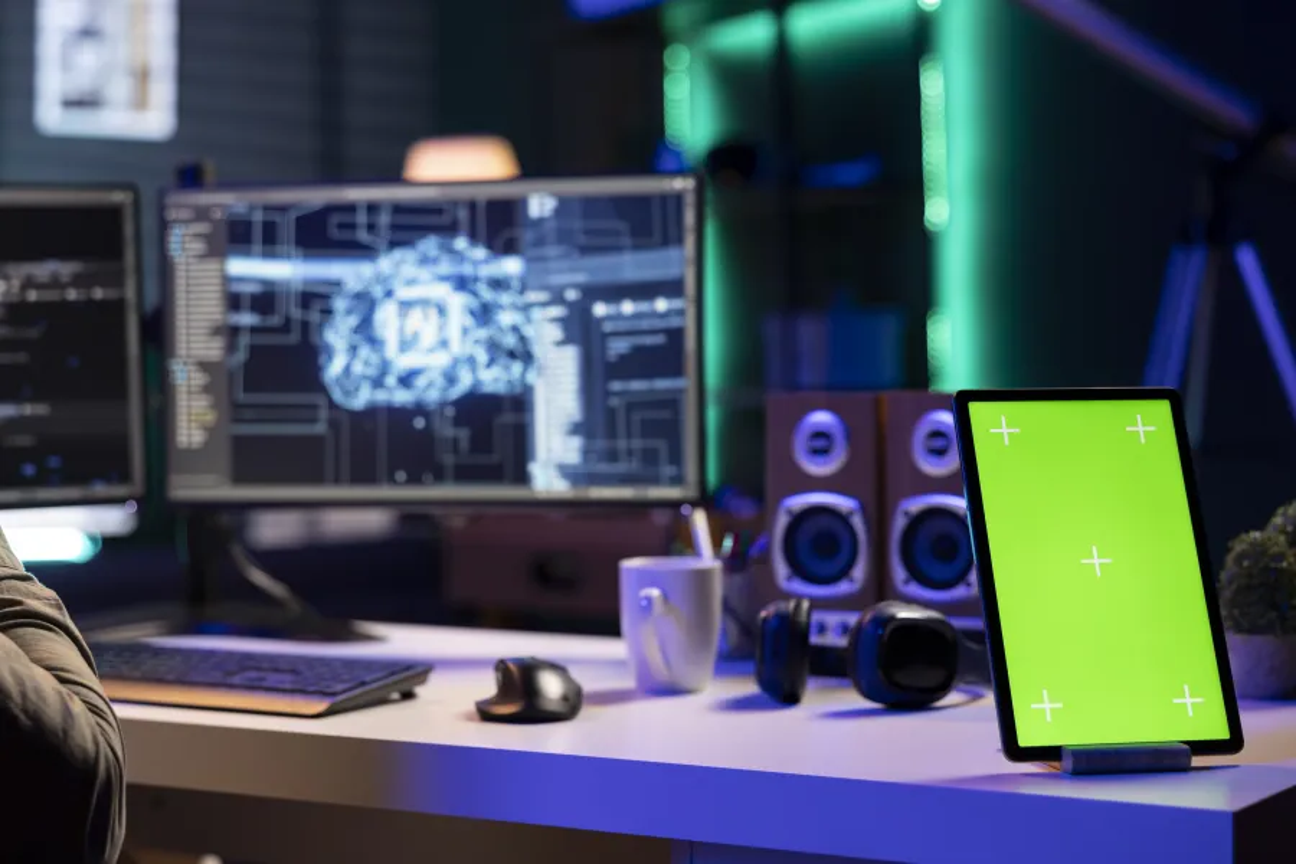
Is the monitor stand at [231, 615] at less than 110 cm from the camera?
no
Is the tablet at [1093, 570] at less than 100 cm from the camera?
no
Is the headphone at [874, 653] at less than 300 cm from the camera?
yes
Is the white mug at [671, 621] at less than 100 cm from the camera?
no
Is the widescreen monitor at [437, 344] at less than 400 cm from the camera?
yes
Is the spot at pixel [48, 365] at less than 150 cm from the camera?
no
